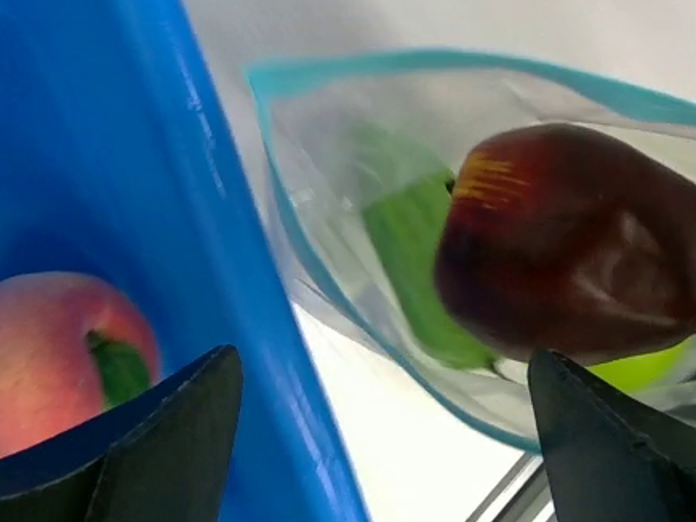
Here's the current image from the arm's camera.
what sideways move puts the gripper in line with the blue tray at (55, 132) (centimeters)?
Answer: left 13.9 cm
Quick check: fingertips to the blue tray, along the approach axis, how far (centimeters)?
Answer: roughly 12.8 cm
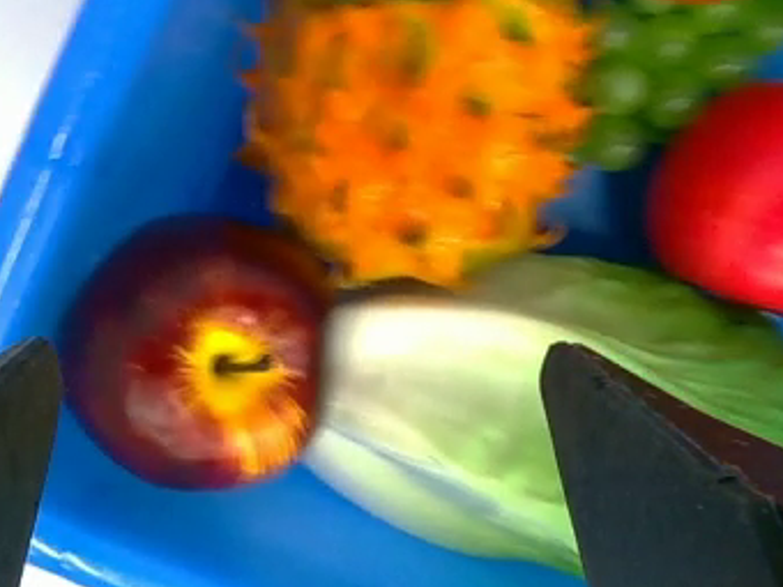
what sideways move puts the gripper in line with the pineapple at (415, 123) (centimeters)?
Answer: right 2.5 cm
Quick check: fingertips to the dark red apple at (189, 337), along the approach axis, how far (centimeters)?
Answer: roughly 4.3 cm
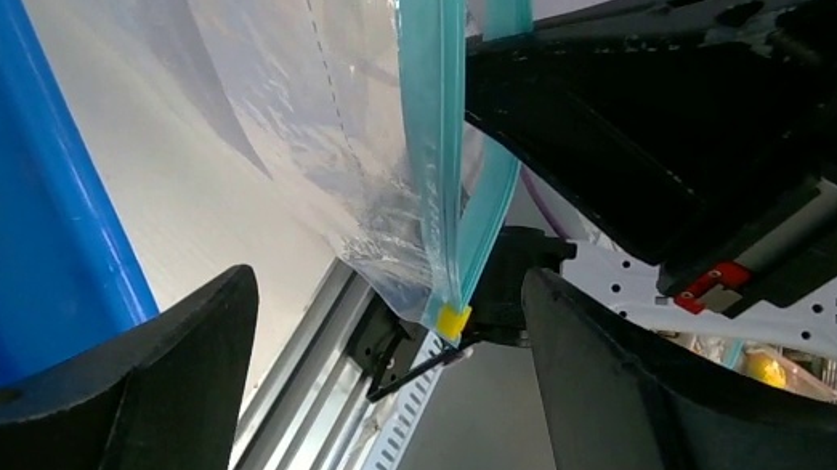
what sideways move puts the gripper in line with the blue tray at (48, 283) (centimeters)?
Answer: left 14.4 cm
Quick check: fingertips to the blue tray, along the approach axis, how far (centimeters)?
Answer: roughly 5.7 cm
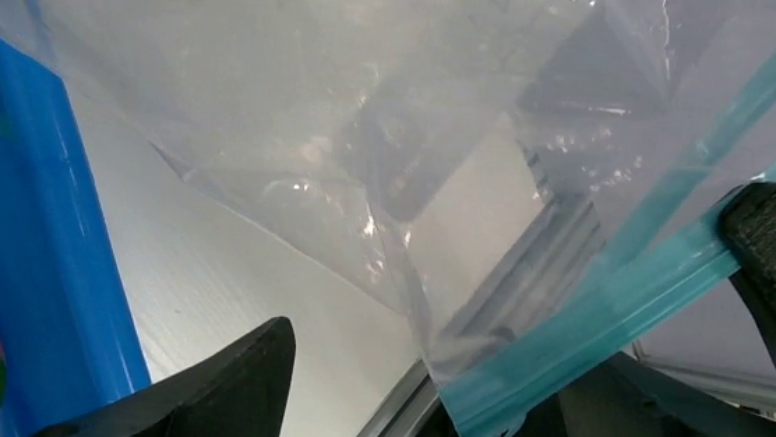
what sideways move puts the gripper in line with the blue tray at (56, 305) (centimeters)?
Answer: left 13.9 cm
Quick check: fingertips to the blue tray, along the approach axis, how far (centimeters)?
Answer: roughly 3.5 cm
